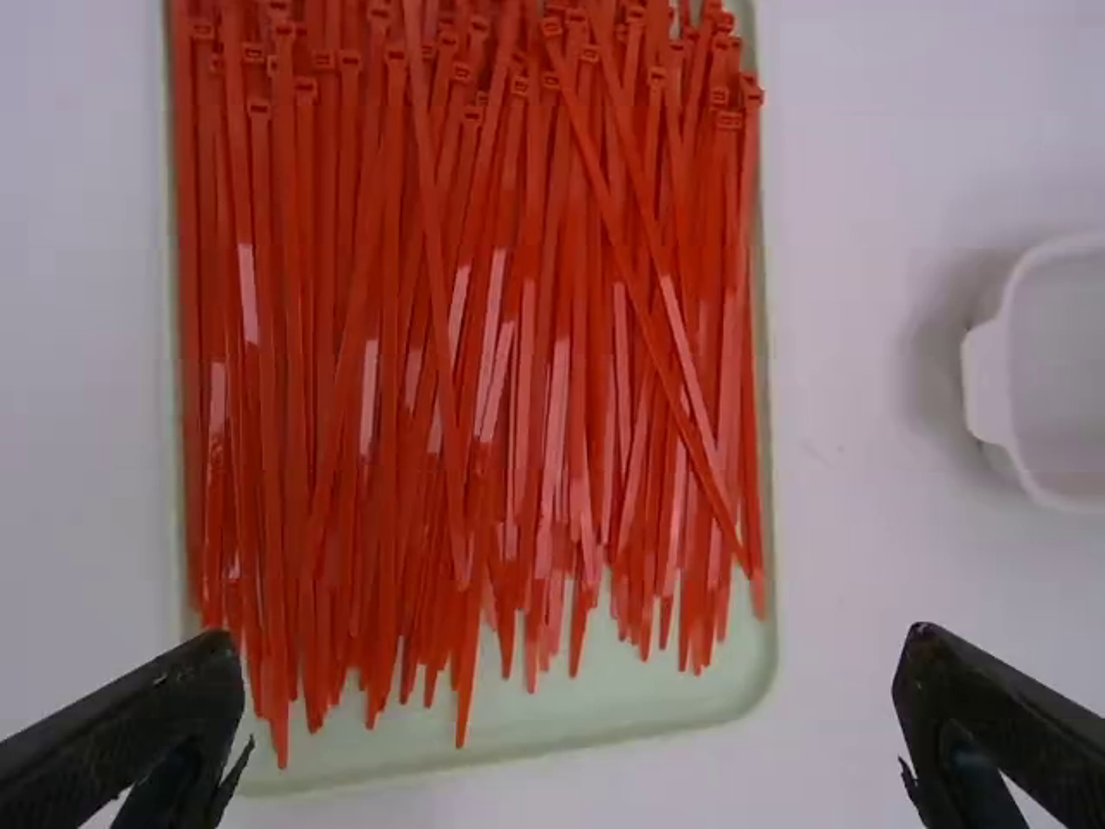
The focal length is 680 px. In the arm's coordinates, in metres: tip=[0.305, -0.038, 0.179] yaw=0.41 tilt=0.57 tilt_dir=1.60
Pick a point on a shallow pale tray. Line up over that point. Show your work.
Shallow pale tray: pixel (624, 698)
Where the gripper would land: (458, 533)
Gap right in the image ~ 0.080 m
Gap up in the image ~ -0.082 m
Image right, in the arm's axes = (cos(yaw), sin(yaw)) = (cos(0.41), sin(0.41)) = (0.917, 0.399)
Image up, in the arm's axes = (-sin(yaw), cos(yaw)) = (-0.399, 0.917)
Move = gap right * image right + gap up * image up = 0.080 * (0.917, 0.399) + (-0.082) * (-0.399, 0.917) = (0.106, -0.043) m
Target = tip + move = (0.305, -0.038) + (0.106, -0.043) = (0.411, -0.081) m
Length of the move = sqrt(0.106**2 + (-0.043)**2) = 0.114 m
Lined up before moving (within 0.02 m)? 0.114 >= 0.02, so no
